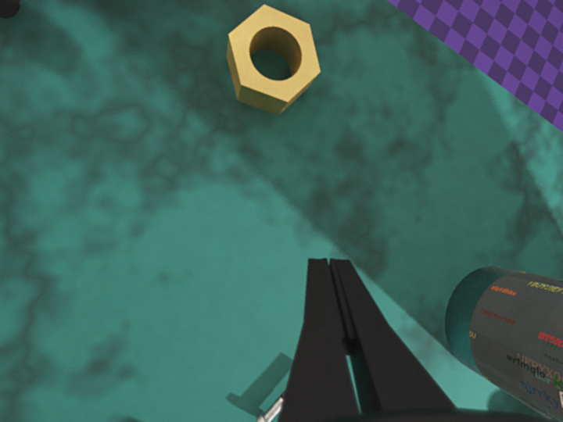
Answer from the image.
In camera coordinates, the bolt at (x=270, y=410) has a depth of 12.5cm.
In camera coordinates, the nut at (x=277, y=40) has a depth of 12.1cm.
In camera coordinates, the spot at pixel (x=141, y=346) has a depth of 11.8cm.
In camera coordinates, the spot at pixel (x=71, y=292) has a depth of 11.3cm.
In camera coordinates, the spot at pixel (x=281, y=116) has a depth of 13.0cm.
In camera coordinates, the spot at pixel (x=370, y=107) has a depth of 14.0cm.
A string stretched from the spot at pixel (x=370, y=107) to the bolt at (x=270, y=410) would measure 14.3cm.
